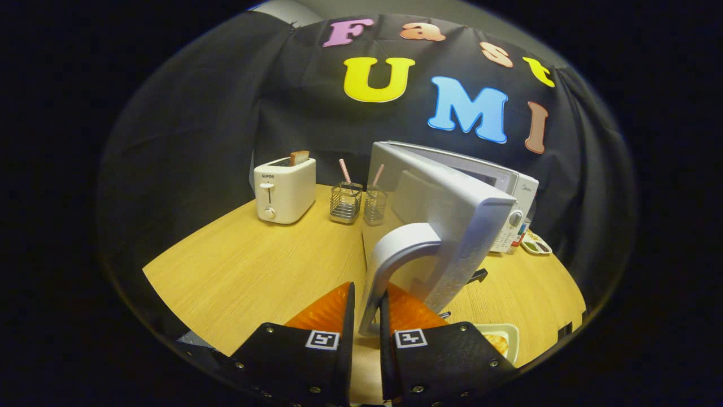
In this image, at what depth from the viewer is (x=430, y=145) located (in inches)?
27.21

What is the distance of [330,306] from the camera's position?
101mm

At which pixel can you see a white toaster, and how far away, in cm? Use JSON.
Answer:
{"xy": [284, 189], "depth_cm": 42.6}

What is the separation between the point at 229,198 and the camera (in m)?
0.758

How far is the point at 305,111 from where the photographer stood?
2.410ft

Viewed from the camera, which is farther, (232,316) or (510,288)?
(510,288)

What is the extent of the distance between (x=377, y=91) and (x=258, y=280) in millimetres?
856

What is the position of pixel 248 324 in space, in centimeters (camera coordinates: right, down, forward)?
(-17.0, 18.8, 17.4)

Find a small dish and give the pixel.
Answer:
(535, 244)

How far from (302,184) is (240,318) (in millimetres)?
419

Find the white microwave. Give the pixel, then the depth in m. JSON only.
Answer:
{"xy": [517, 195], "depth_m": 0.320}

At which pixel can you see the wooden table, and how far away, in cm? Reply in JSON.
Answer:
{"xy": [254, 271], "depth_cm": 28.5}

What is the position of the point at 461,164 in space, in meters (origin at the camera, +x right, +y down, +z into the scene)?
(0.198, -0.111, 0.342)

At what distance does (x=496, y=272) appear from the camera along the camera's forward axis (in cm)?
33.8

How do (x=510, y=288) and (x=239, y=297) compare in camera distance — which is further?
(x=510, y=288)

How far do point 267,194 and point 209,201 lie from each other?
1.709 ft

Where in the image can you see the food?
(500, 342)

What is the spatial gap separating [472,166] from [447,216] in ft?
1.045

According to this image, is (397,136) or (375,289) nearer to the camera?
(375,289)

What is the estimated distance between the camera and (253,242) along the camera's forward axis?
368 millimetres

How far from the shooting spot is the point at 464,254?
0.093 metres

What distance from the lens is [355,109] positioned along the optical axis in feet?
2.288
